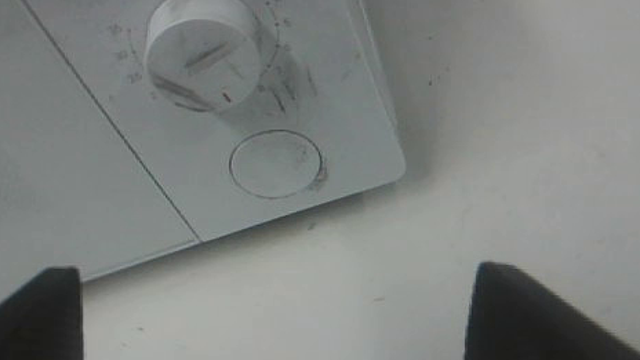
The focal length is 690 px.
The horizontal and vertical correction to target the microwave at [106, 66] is 0.054 meters left and 0.011 meters up.
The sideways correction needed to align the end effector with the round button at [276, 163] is 0.004 meters right.
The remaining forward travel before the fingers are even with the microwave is 0.126 meters.
